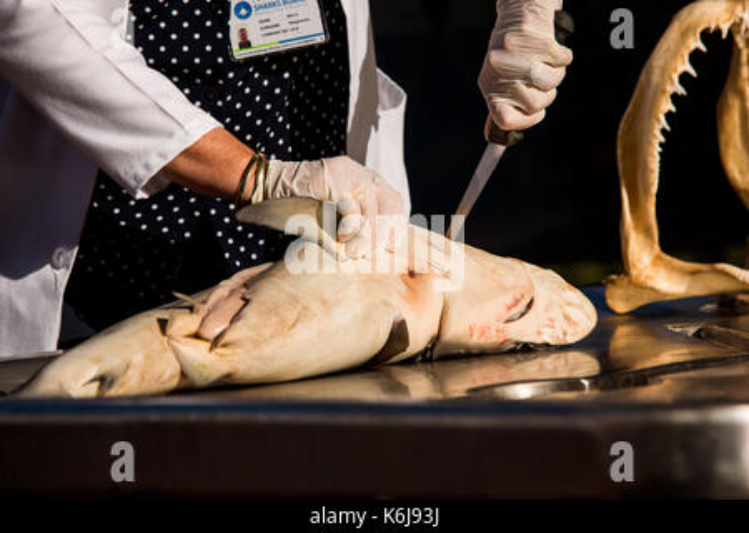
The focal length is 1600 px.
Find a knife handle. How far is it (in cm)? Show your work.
Location: (518, 135)
Opposite edges: (495, 144), (570, 15)
Size in pixels = √((570 − 495)² + (144 − 15)²) = 149 px
Actual size ≈ 15.2 cm
Distance from the camera = focal length × actual size ÷ size in pixels = 1600 × 15.2 ÷ 149 = 163.2 cm
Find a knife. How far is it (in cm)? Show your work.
Location: (498, 145)
Opposite edges: (448, 237), (568, 14)
Size in pixels = √((568 − 448)² + (237 − 14)²) = 253 px
Actual size ≈ 26.3 cm
Distance from the camera = focal length × actual size ÷ size in pixels = 1600 × 26.3 ÷ 253 = 166.3 cm
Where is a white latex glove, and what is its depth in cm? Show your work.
Location: (348, 197)
Opposite edges: (268, 164), (401, 232)
Size in pixels = √((401 − 268)² + (232 − 164)²) = 149 px
Actual size ≈ 13.9 cm
Distance from the camera = focal length × actual size ÷ size in pixels = 1600 × 13.9 ÷ 149 = 149.3 cm
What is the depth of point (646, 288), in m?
1.621
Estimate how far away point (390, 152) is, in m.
1.943
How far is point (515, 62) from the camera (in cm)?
163.0
